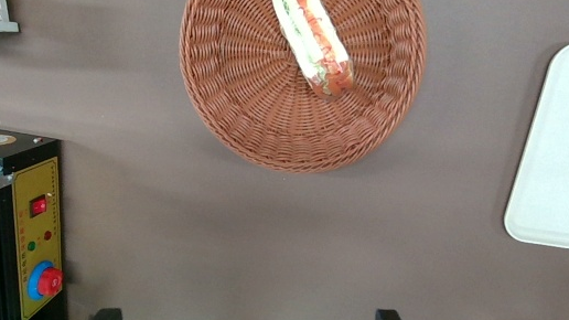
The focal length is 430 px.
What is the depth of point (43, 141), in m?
0.608
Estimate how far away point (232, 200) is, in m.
0.634
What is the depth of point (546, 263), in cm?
60.3
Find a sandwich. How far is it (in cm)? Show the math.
Position in the image: (312, 33)
Endpoints: (290, 46), (332, 25)
Size in the image = sqrt((332 - 290)**2 + (46 - 25)**2) = 47 px
True size ~ 4.8 cm
Depth = focal length * true size / size in the image = 430 * 4.8 / 47 = 43.9 cm
